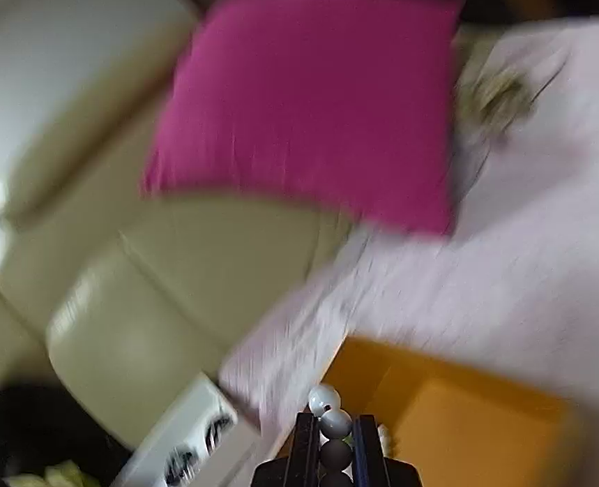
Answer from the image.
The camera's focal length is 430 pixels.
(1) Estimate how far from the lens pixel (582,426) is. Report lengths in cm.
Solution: The camera is 20.5 cm from pixel (582,426).
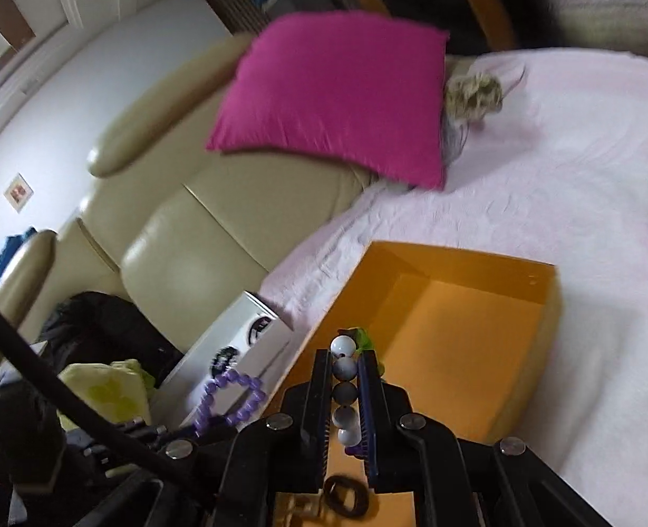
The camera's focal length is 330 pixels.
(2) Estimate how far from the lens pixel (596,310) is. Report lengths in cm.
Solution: The camera is 20.1 cm from pixel (596,310).
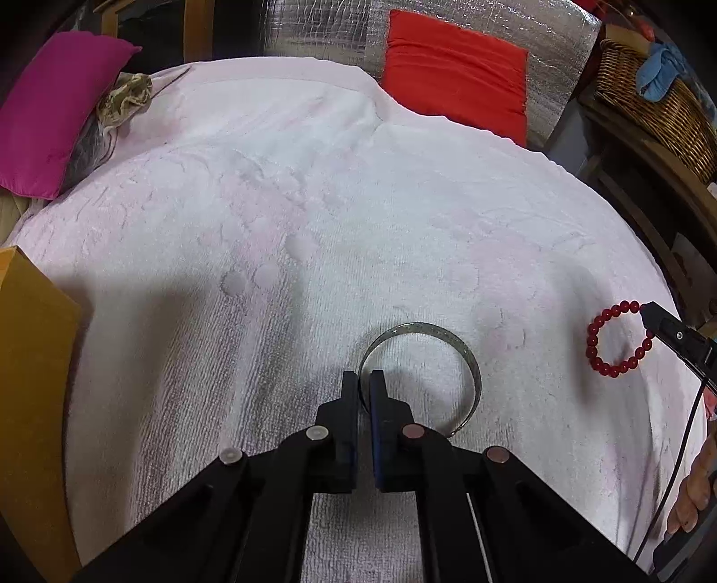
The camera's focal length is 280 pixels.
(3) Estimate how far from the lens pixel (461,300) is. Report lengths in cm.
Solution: The camera is 15.6 cm from pixel (461,300).
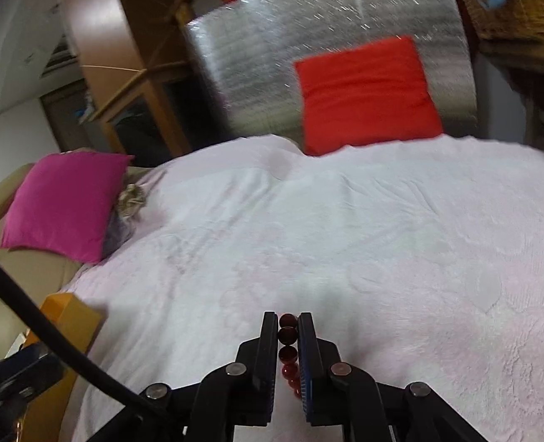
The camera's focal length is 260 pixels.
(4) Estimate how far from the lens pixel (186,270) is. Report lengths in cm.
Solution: The camera is 35.7 cm from pixel (186,270).
